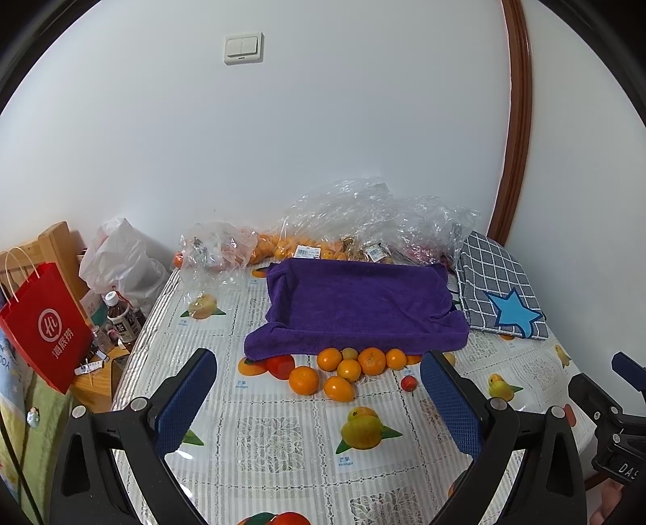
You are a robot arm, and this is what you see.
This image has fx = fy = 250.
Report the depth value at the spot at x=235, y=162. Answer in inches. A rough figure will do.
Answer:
21 in
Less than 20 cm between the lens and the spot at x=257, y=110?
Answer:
No
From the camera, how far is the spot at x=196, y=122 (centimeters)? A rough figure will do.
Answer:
46 cm
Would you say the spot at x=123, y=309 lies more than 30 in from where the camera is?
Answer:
No
